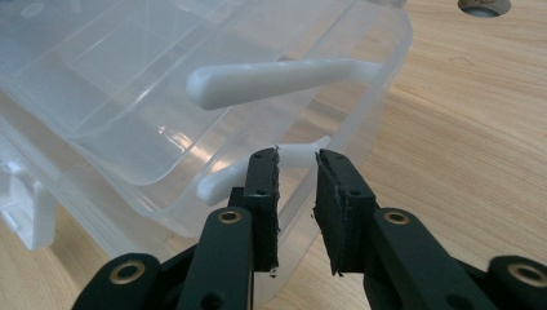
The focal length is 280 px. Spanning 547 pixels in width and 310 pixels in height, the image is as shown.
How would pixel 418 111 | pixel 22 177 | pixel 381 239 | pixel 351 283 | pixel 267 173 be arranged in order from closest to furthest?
pixel 381 239 → pixel 267 173 → pixel 22 177 → pixel 351 283 → pixel 418 111

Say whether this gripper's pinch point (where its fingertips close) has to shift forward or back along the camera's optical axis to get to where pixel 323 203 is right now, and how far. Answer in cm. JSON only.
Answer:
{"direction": "back", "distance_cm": 2.2}

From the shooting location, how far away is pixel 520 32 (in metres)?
0.274

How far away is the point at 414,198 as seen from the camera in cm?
20.1

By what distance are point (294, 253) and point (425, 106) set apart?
0.563 ft

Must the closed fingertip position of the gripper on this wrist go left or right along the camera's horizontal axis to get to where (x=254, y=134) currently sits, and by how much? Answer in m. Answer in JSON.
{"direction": "left", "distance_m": 0.025}

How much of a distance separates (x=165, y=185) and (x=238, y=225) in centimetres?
18.0

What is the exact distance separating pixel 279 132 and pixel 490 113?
6.94 inches

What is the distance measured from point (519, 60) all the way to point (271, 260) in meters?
0.311

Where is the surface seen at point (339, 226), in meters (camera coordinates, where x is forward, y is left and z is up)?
(0.075, -0.018, -0.019)

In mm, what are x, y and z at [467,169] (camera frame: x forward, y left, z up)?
(207, -145, -11)

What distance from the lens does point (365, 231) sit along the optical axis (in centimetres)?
7.4

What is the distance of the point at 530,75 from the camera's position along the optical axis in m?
0.245

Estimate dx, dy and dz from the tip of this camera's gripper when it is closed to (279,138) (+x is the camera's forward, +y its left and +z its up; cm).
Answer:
(13.0, 0.3, 2.0)

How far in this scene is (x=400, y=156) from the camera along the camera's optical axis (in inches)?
8.69

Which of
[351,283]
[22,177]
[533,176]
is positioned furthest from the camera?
[533,176]

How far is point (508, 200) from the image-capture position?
19.0 cm

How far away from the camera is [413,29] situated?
30.2 centimetres

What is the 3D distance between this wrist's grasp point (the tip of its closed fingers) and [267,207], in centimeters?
4.0

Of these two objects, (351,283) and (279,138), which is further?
(279,138)

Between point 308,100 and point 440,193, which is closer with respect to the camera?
point 440,193

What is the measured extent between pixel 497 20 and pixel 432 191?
22.2 centimetres

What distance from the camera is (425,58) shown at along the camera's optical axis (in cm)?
27.5

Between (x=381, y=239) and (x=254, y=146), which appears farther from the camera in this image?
(x=254, y=146)

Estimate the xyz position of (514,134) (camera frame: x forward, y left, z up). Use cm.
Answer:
(21.6, -18.8, 1.5)

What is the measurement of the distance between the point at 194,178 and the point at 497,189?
223 mm

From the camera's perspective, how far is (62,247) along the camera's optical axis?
8.77 inches
